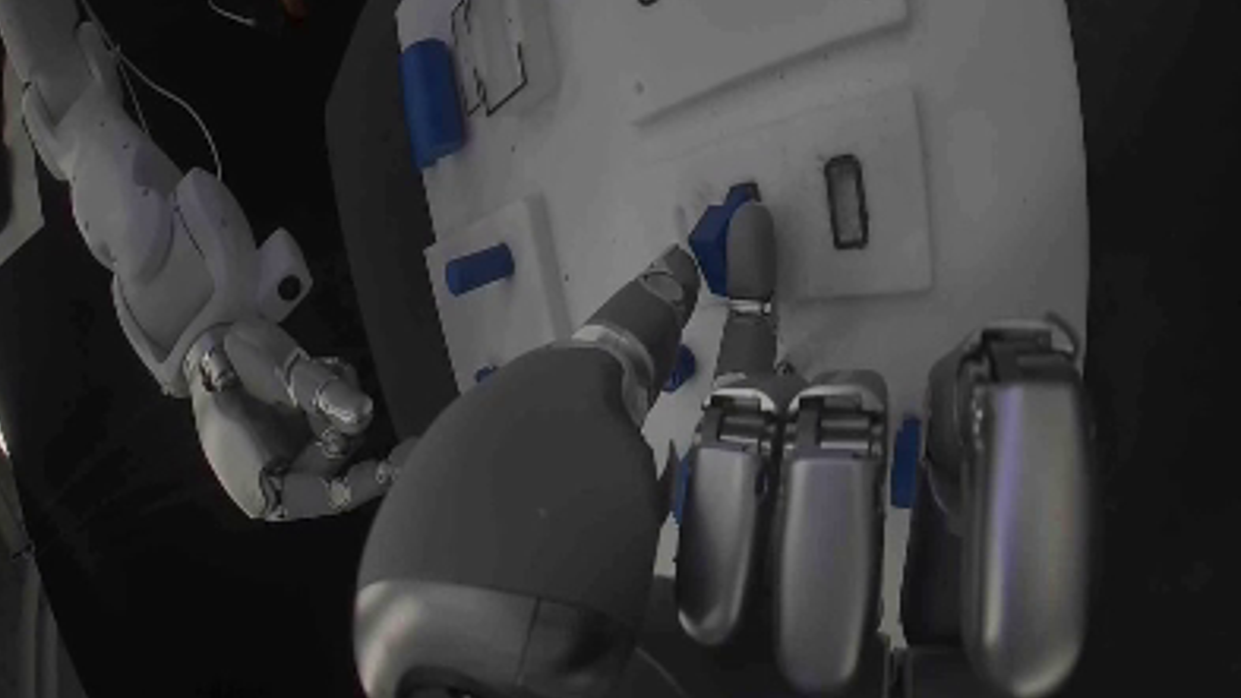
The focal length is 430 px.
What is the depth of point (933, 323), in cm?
12.0
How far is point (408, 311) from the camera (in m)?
0.379
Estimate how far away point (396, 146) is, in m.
0.316
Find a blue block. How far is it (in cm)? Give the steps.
Pixel: (434, 102)
Edges: (421, 41), (442, 156)
Apparent span = √((442 - 421)² + (156 - 41)²) = 117 px
Physical span ≈ 5.8 cm
Distance from the camera = focal length · physical span / apparent span = 430 · 5.8 / 117 = 21.3 cm
